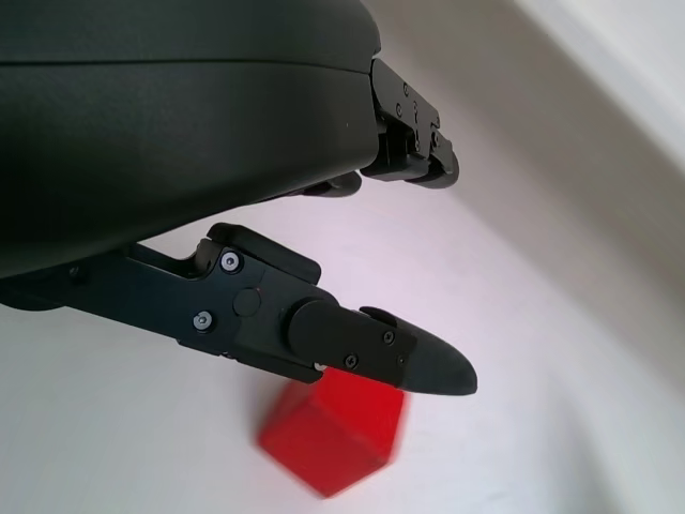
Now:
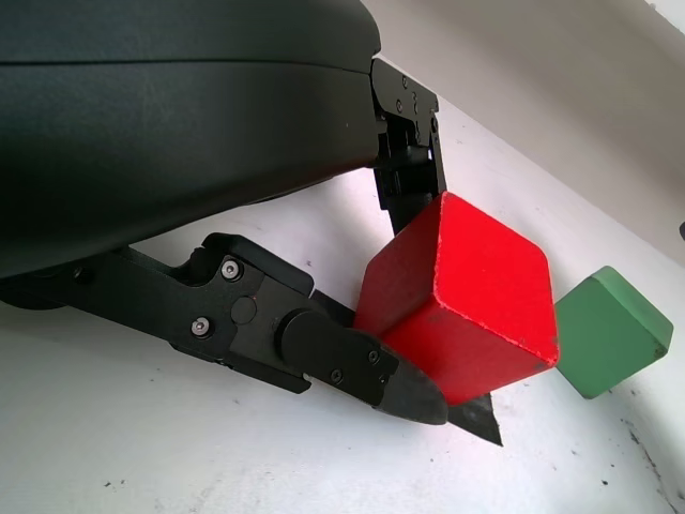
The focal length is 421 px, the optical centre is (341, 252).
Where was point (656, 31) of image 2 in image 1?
out of view
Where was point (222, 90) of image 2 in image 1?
on the gripper
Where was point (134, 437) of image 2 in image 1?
out of view
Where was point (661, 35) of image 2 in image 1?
out of view
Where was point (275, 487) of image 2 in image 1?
out of view
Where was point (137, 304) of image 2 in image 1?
on the gripper
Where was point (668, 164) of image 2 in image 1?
out of view
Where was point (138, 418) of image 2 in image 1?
out of view
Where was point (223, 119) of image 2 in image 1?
on the gripper
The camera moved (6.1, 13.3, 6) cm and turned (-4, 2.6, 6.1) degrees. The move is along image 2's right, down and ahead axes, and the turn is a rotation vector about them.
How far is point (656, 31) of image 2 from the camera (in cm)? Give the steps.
Match in image 1: out of view, so can't triangulate
Estimated depth ≈ 49.6 cm
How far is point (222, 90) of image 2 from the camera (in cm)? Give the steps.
Match in image 1: it moves with the camera, so can't triangulate
Estimated depth ≈ 5.8 cm
